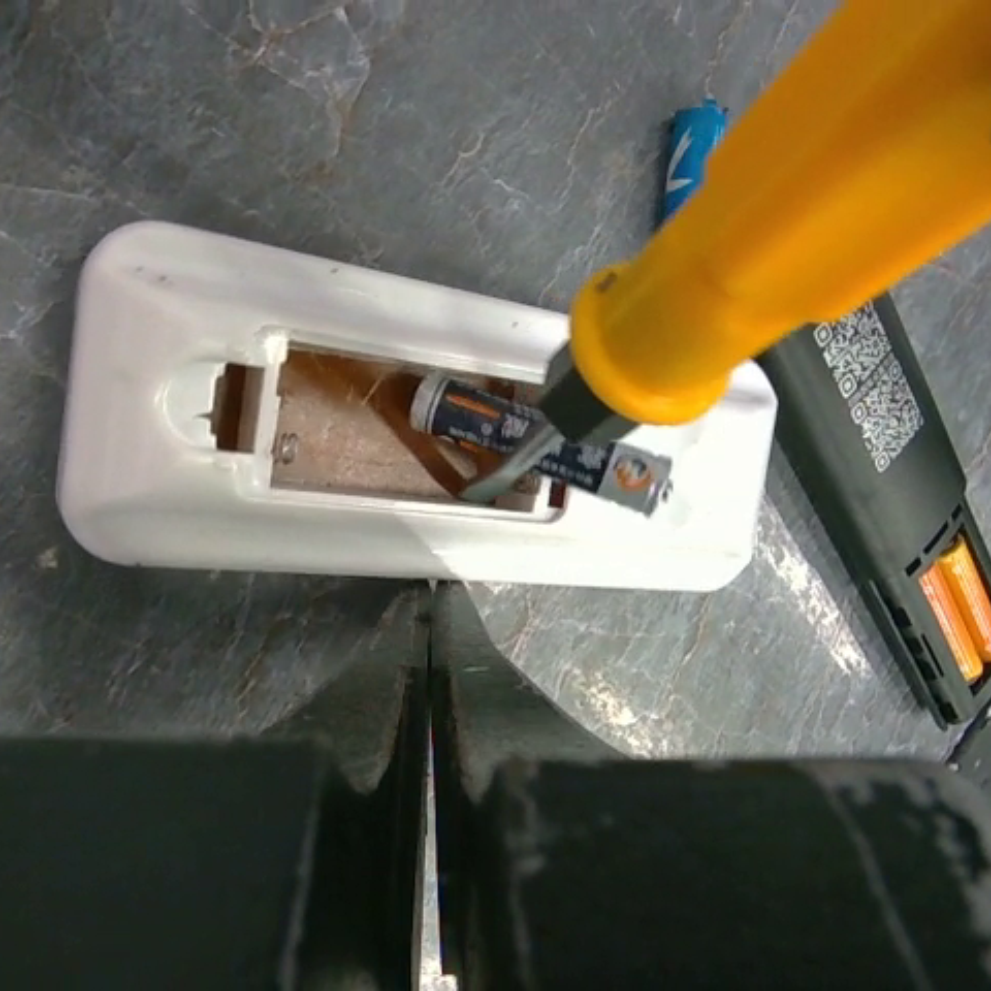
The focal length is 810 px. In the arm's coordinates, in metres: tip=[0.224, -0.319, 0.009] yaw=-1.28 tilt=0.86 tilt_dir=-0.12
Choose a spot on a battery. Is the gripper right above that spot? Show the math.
Battery: pixel (469, 413)
Going straight down, the gripper lands at: (418, 599)
Error right in the picture ≈ -0.001 m
Error up in the picture ≈ 0.034 m
Picture right, in the arm's axes = (cos(yaw), sin(yaw)) = (cos(-1.28), sin(-1.28)) = (0.287, -0.958)
Picture up, in the arm's axes = (-sin(yaw), cos(yaw)) = (0.958, 0.287)
Move = error right × picture right + error up × picture up = -0.001 × (0.287, -0.958) + 0.034 × (0.958, 0.287) = (0.032, 0.011) m
Goal = tip + move = (0.224, -0.319) + (0.032, 0.011) = (0.256, -0.308) m
Length of the move = √(0.032² + 0.011²) = 0.034 m
Lined up (within 0.02 m)? 0.034 ≥ 0.02, so no
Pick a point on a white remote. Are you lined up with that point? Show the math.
White remote: pixel (180, 413)
Going straight down, the gripper lands at: (418, 599)
Error right in the picture ≈ -0.044 m
Error up in the picture ≈ 0.034 m
Picture right, in the arm's axes = (cos(yaw), sin(yaw)) = (cos(-1.28), sin(-1.28)) = (0.287, -0.958)
Picture up, in the arm's axes = (-sin(yaw), cos(yaw)) = (0.958, 0.287)
Move = error right × picture right + error up × picture up = -0.044 × (0.287, -0.958) + 0.034 × (0.958, 0.287) = (0.020, 0.052) m
Goal = tip + move = (0.224, -0.319) + (0.020, 0.052) = (0.244, -0.267) m
Length of the move = √(0.020² + 0.052²) = 0.056 m
Lined up (within 0.02 m)? 0.056 ≥ 0.02, so no
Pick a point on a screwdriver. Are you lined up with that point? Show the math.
Screwdriver: pixel (797, 209)
Going straight down, the gripper lands at: (418, 599)
Error right in the picture ≈ -0.009 m (measured parallel to the ground, though from here the point appears right of the landing spot)
Error up in the picture ≈ 0.049 m
Picture right, in the arm's axes = (cos(yaw), sin(yaw)) = (cos(-1.28), sin(-1.28)) = (0.287, -0.958)
Picture up, in the arm's axes = (-sin(yaw), cos(yaw)) = (0.958, 0.287)
Move = error right × picture right + error up × picture up = -0.009 × (0.287, -0.958) + 0.049 × (0.958, 0.287) = (0.044, 0.023) m
Goal = tip + move = (0.224, -0.319) + (0.044, 0.023) = (0.268, -0.296) m
Length of the move = √(0.044² + 0.023²) = 0.050 m
Lined up (within 0.02 m)? 0.050 ≥ 0.02, so no
